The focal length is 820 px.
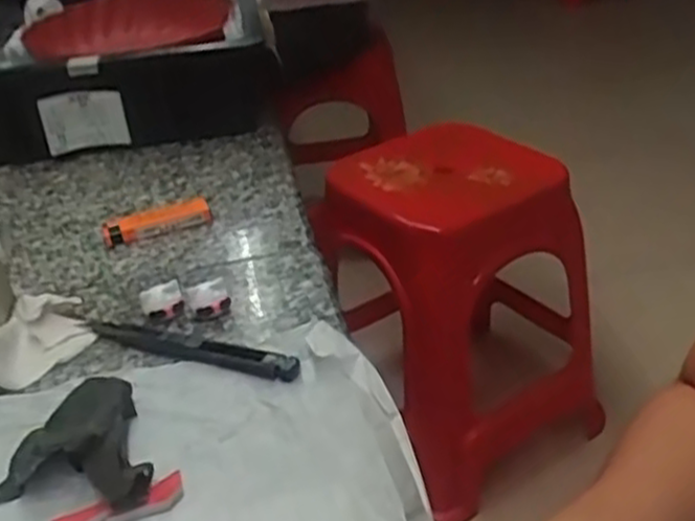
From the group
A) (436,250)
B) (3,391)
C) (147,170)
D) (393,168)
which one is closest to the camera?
(3,391)

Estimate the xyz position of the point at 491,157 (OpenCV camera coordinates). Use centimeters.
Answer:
(22.6, -16.2, 128.1)

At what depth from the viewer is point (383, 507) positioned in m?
0.371

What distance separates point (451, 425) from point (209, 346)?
820 millimetres

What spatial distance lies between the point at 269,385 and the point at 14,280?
24.6 centimetres

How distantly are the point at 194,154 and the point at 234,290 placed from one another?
0.931 ft

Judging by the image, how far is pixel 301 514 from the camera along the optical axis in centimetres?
37.4

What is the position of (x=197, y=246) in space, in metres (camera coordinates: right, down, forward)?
(-0.112, -0.011, 0.616)

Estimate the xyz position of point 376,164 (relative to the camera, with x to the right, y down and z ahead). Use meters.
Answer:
(0.046, -0.154, 1.317)

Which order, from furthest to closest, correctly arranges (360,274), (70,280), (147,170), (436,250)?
1. (360,274)
2. (436,250)
3. (147,170)
4. (70,280)

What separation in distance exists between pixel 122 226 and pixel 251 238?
0.321ft

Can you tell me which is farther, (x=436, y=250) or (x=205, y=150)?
(x=436, y=250)

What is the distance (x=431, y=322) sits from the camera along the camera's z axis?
3.786 feet

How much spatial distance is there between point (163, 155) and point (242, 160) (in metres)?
0.081

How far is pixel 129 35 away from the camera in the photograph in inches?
44.32

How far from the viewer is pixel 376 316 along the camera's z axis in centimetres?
165.0

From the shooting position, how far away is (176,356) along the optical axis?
1.581ft

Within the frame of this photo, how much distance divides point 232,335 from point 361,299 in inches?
43.77

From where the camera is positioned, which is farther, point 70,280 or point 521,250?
point 521,250

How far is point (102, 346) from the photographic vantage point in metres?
0.494

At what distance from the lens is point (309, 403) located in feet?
1.430

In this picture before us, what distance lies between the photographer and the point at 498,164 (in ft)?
4.161

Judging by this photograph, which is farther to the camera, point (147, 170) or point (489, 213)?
point (489, 213)
